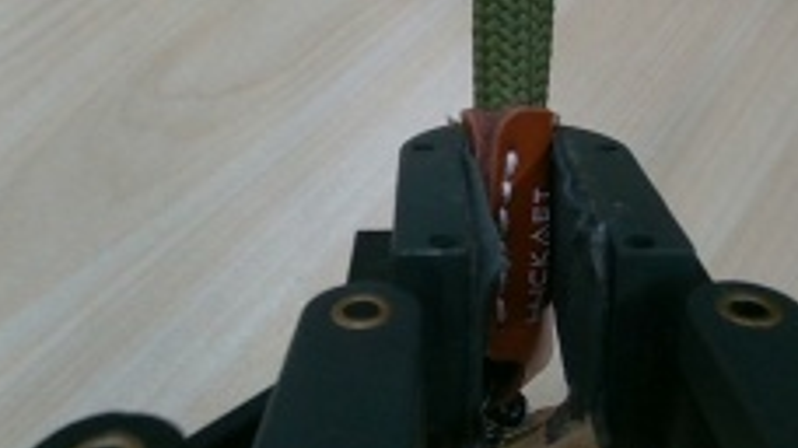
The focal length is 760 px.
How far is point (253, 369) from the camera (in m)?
0.179
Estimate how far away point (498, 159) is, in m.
0.097
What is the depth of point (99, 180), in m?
0.199
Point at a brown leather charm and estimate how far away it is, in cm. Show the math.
Position in the image: (505, 131)
Endpoints: (509, 110), (509, 393)
Apparent span = 393 - 110 = 283 px
Physical span ≈ 3.7 cm
Distance = focal length · physical span / apparent span = 760 · 3.7 / 283 = 9.9 cm
